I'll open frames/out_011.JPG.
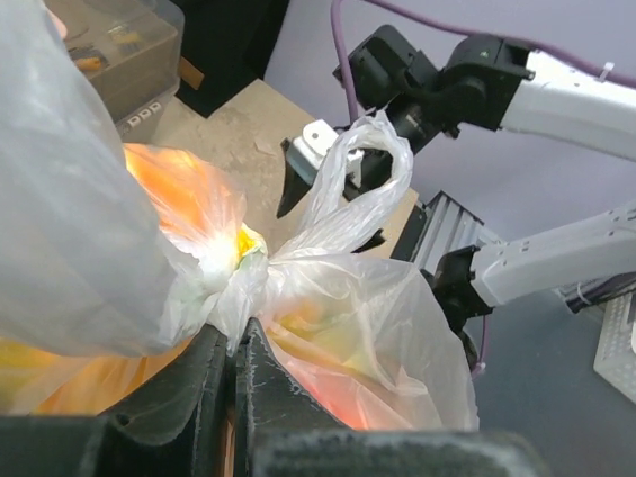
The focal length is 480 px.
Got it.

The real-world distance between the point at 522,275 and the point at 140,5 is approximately 53 cm.
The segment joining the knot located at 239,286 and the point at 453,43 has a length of 72 cm.
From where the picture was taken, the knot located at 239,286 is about 14 cm away.
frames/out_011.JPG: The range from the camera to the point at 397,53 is 47 cm.
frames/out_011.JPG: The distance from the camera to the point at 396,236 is 83 cm.
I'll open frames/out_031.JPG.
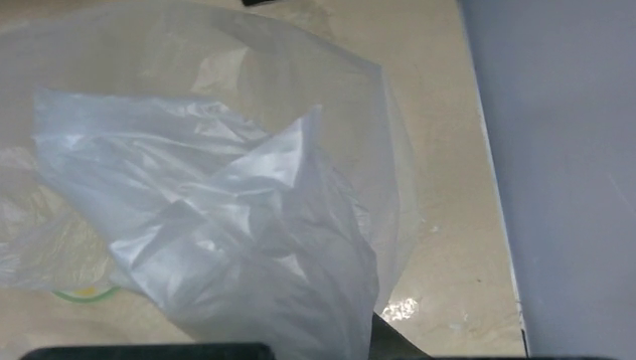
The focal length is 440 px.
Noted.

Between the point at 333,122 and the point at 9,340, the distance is 30 cm.
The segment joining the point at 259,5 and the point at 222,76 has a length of 7 cm.
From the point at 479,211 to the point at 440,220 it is 3 cm.
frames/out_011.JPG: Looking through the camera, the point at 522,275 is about 57 cm away.
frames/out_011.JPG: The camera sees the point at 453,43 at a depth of 75 cm.
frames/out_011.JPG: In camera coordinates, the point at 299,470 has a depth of 3 cm.
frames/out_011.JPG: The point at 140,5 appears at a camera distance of 53 cm.
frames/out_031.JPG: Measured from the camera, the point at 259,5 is 35 cm away.
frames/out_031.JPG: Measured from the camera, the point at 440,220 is 36 cm away.
